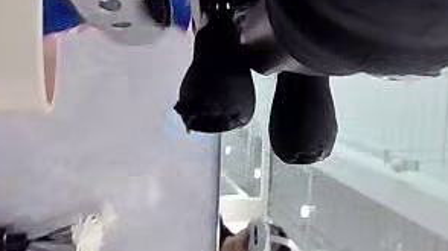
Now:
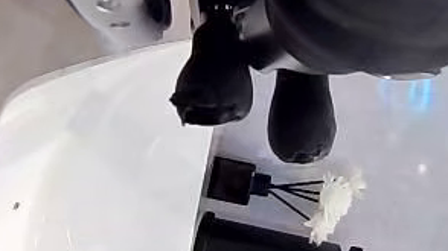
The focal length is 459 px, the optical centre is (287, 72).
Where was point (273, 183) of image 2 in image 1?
[30, 238]
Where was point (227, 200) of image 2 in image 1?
out of view
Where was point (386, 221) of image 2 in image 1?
[145, 240]
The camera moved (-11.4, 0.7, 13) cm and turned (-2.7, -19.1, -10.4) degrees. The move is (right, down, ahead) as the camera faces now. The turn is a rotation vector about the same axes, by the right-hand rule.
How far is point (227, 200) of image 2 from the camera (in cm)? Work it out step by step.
In image 1: out of view, so can't triangulate
Depth by eye ≈ 46.9 cm
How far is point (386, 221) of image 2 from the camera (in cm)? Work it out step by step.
In image 1: (145, 240)
Lens distortion: small
Corrected for the turn = (145, 240) rotated by (2.7, 19.1, 10.4) degrees = (279, 195)
Disparity in x = 279 − 386 = -107 px
Pixels from centre = 279 − 287 = -8 px
Depth = (focal length × move right − pixels from centre × move ahead) / disparity = (459 × (-11.4) − (-8) × 13) / (-107) = (-5232.6 − (-104)) / (-107) = -5128.6 / (-107) = 47.9 cm
